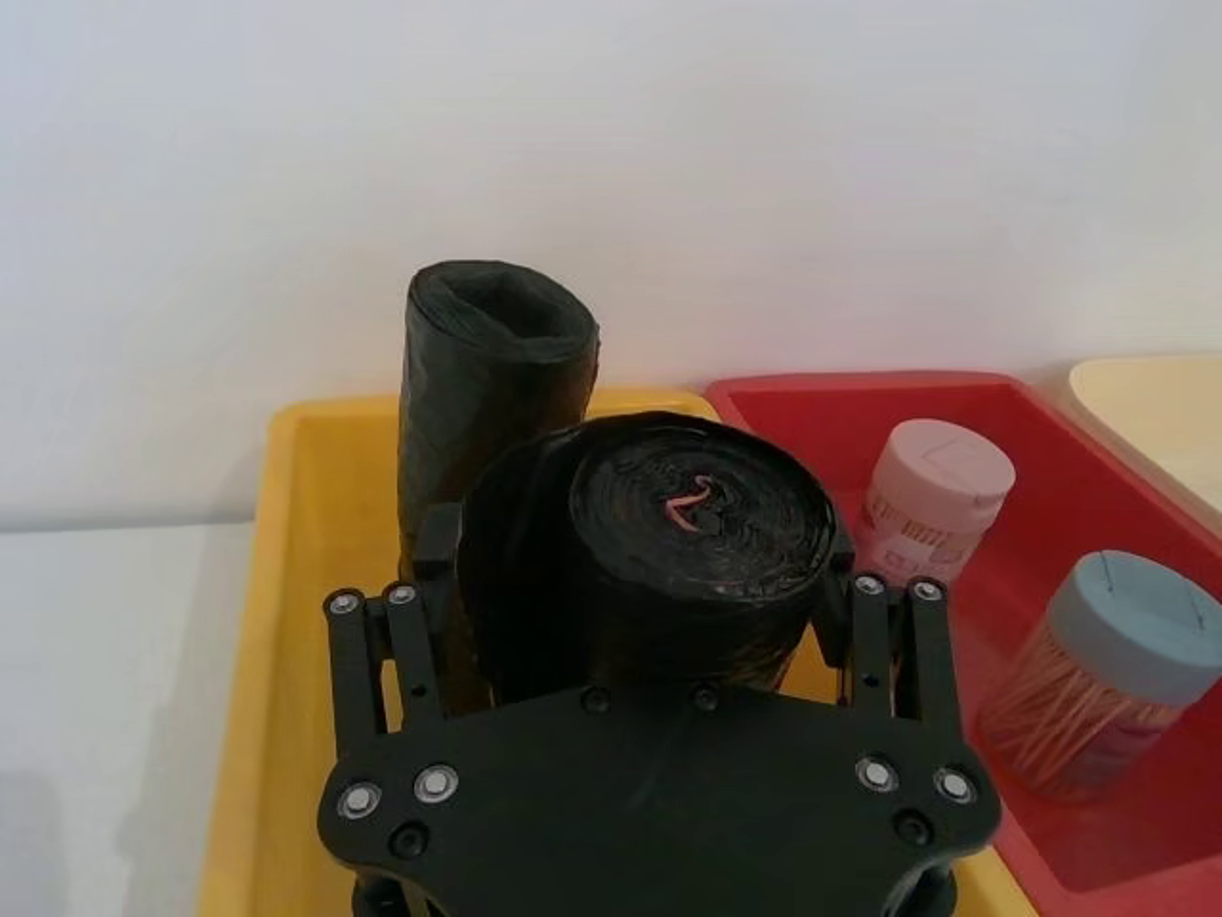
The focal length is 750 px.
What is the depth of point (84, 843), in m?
0.230
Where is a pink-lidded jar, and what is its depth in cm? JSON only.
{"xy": [940, 486], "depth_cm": 31.3}
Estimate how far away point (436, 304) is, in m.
0.186
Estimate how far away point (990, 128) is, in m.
0.321
